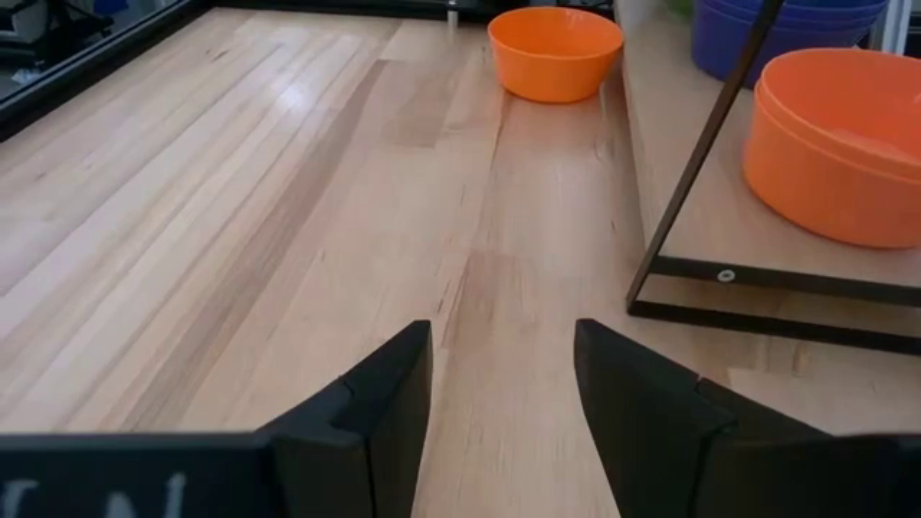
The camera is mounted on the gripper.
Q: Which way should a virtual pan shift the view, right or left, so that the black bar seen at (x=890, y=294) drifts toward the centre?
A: Right
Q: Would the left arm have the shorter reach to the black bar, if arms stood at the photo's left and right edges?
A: No
